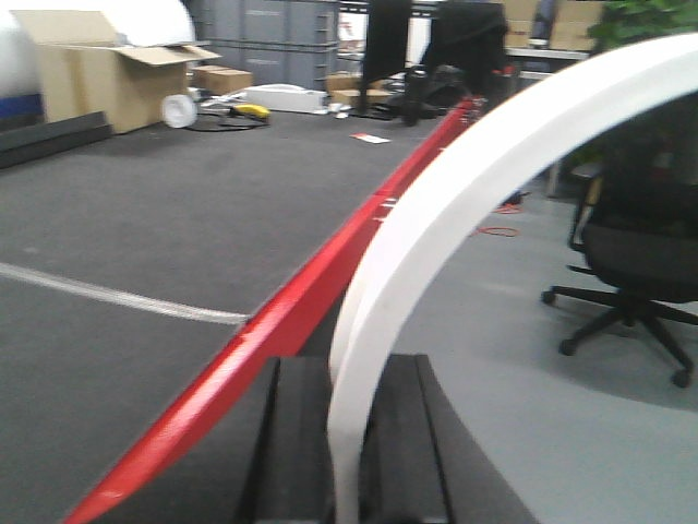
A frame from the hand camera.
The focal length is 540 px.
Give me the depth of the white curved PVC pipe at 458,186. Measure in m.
0.088 meters, roughly.
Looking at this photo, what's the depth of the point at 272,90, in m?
Roughly 3.029 meters.
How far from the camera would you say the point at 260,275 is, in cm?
84.7 centimeters or so.
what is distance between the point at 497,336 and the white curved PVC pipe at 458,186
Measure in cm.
Approximately 298.7 centimeters.
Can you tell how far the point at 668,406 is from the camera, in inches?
95.1 inches or so.
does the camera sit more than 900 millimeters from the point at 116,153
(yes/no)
Yes
